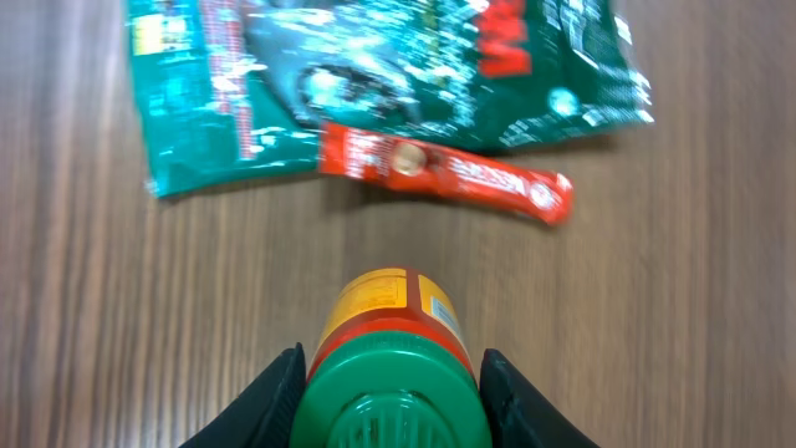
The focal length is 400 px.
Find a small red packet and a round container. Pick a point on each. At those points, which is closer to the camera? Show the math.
Small red packet: at (402, 163), depth: about 23.0 cm
Round container: at (391, 396), depth: about 7.2 cm
Comparison: 7.2 < 23.0
Closer to the camera: round container
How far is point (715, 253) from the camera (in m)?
0.26
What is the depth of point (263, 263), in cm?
24.4
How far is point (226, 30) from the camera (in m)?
0.23
